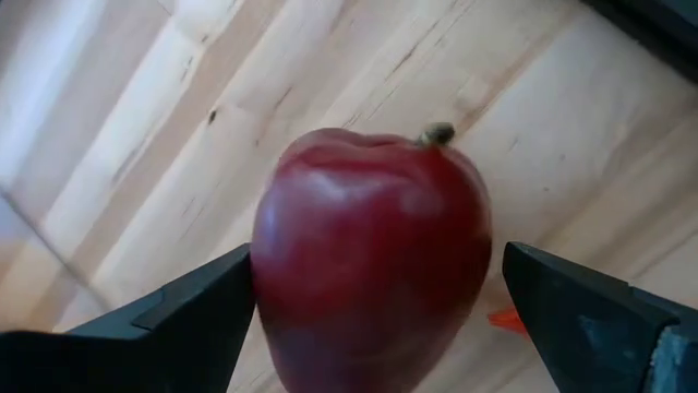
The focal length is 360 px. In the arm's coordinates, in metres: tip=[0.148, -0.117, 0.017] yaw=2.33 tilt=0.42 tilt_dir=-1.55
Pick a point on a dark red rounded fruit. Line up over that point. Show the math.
Dark red rounded fruit: at (371, 262)
Spot straight below the gripper: (390, 257)
Offset right in the image: about 0.003 m
Offset up in the image: about 0.007 m
Image right, in the arm's axes = (cos(yaw), sin(yaw)) = (cos(2.33), sin(2.33)) = (-0.688, 0.725)
Image up, in the arm's axes = (-sin(yaw), cos(yaw)) = (-0.725, -0.688)
Move = offset right * image right + offset up * image up = 0.003 * (-0.688, 0.725) + 0.007 * (-0.725, -0.688) = (-0.007, -0.003) m
New position = tip + move = (0.148, -0.117) + (-0.007, -0.003) = (0.141, -0.120) m
Length of the move = sqrt((-0.007)^2 + (-0.003)^2) = 0.008 m
Already lined up (within 0.02 m)? 0.008 < 0.02, so yes
